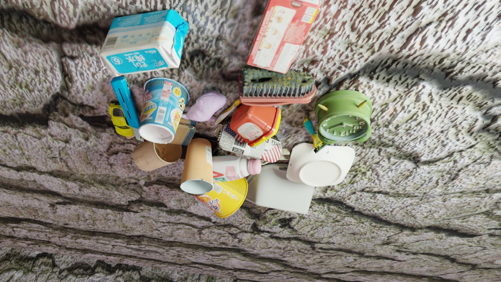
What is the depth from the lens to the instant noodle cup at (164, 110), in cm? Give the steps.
Edge pixels: (163, 77), (164, 144)
Physical size across the line of sight ≈ 13.7 cm
Size in the image = √((164 − 163)² + (144 − 77)²) = 67 px
Focal length ≈ 360 px
Depth = focal length × physical size / size in the image = 360 × 13.7 / 67 = 73.6 cm
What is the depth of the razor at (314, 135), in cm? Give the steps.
Edge pixels: (304, 120), (322, 148)
Physical size across the line of sight ≈ 7.7 cm
Size in the image = √((322 − 304)² + (148 − 120)²) = 33 px
Depth = focal length × physical size / size in the image = 360 × 7.7 / 33 = 84.0 cm
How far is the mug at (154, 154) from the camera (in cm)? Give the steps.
Edge pixels: (132, 153), (179, 158)
Physical size across the line of sight ≈ 12.0 cm
Size in the image = √((179 − 132)² + (158 − 153)²) = 47 px
Depth = focal length × physical size / size in the image = 360 × 12.0 / 47 = 91.9 cm
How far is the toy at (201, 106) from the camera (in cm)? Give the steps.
Edge pixels: (191, 120), (220, 92)
Physical size across the line of sight ≈ 8.5 cm
Size in the image = √((220 − 191)² + (120 − 92)²) = 40 px
Depth = focal length × physical size / size in the image = 360 × 8.5 / 40 = 76.5 cm
